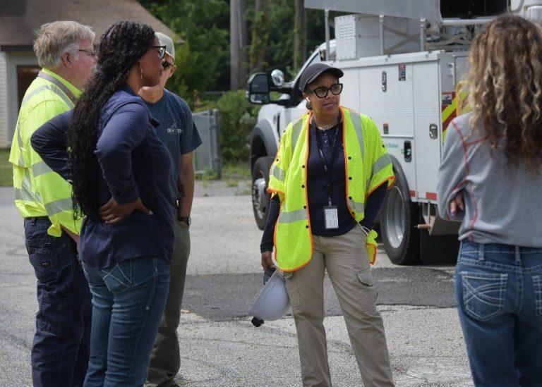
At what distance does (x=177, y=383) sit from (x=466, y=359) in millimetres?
2098

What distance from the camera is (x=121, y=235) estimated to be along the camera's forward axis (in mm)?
7304

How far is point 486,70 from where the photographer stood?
6.25 meters

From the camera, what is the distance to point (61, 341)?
9209mm

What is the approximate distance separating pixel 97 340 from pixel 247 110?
131ft

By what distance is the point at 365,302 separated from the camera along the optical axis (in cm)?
948

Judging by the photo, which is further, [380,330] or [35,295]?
[35,295]

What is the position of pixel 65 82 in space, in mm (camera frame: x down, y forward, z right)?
(-527, 9209, -978)

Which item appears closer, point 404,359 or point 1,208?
point 404,359

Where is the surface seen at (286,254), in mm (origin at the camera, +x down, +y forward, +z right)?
(303, 9687, 76)

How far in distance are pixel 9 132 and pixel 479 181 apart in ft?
197

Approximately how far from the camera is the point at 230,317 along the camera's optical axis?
48.9ft

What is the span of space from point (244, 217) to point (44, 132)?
1964 centimetres

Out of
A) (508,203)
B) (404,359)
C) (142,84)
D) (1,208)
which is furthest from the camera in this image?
(1,208)

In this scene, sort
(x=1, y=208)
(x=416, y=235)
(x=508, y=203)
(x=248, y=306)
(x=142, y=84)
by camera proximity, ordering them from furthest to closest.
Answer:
(x=1, y=208) → (x=416, y=235) → (x=248, y=306) → (x=142, y=84) → (x=508, y=203)

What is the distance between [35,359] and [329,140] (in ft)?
6.12

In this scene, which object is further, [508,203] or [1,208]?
[1,208]

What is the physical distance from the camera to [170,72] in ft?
34.8

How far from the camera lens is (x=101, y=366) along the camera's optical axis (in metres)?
7.80

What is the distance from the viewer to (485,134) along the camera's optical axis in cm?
630

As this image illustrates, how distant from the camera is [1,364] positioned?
39.7 feet

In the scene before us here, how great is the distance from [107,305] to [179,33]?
6173 centimetres

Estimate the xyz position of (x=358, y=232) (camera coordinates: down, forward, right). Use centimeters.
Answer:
(20, 973, 44)
